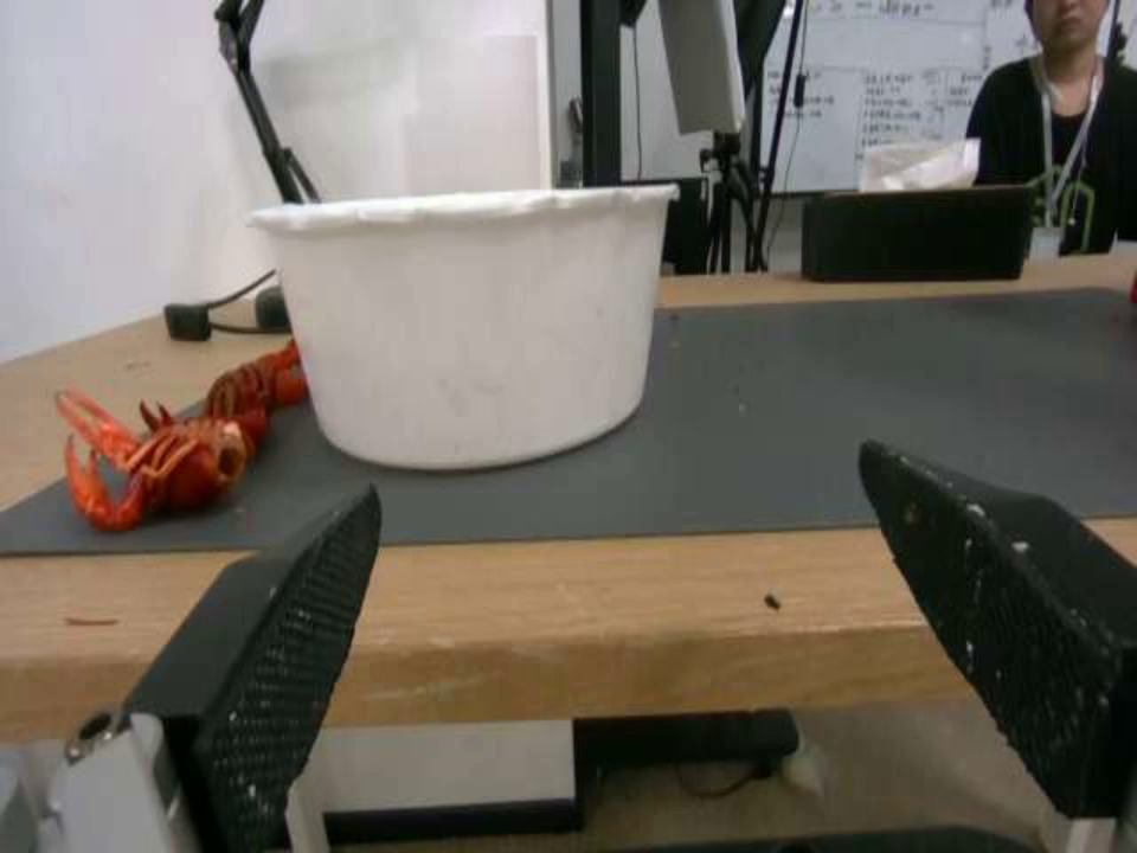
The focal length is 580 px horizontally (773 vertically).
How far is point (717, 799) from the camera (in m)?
1.109
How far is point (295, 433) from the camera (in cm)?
32.4
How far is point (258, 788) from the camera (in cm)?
7.4
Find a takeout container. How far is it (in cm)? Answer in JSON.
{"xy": [471, 329], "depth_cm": 23.8}
